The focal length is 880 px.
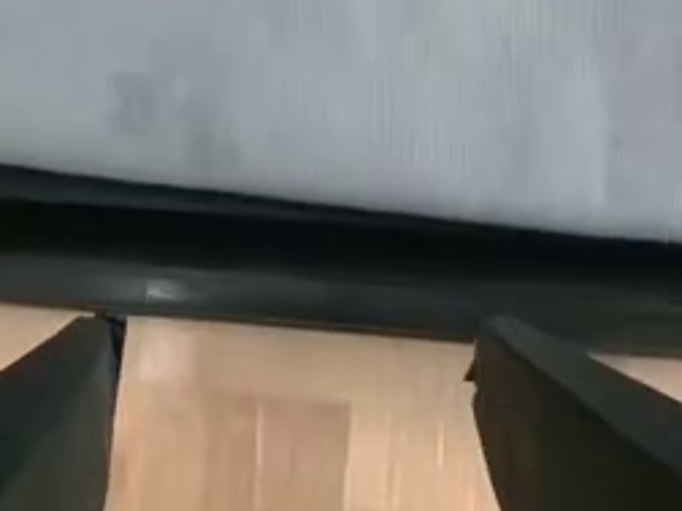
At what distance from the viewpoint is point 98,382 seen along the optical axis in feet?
0.303

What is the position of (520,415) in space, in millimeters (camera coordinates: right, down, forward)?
(18, 16, 94)

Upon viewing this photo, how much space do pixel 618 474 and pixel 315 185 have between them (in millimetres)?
110

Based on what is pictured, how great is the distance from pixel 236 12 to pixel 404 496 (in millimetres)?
106

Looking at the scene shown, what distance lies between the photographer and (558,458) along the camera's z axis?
0.087m

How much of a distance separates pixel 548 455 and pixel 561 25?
0.395ft

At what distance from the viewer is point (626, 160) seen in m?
0.182

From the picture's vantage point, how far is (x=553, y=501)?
89 millimetres

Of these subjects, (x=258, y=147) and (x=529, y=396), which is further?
(x=258, y=147)

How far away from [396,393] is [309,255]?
0.035 metres

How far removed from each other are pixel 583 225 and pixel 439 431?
5.0cm

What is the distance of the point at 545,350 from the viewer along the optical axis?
0.095 metres

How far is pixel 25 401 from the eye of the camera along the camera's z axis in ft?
0.262

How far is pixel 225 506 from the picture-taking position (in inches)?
7.01

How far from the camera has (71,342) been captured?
0.095 metres

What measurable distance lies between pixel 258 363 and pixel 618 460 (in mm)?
113

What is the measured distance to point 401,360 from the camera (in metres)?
0.185

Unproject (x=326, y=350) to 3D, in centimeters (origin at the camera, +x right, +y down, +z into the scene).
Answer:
(-0.4, 1.9, 18.4)

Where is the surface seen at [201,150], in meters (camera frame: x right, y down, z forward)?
(-0.029, -0.022, 0.178)

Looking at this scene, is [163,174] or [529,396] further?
[163,174]
